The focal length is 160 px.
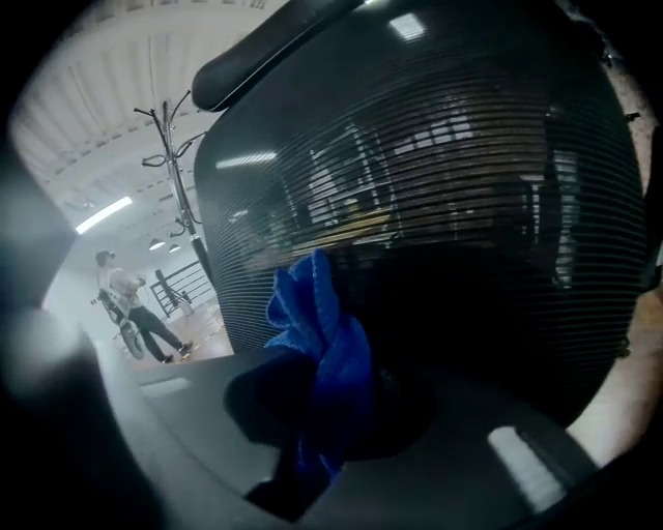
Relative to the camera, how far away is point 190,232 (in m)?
0.513

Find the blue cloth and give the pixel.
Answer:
(321, 352)
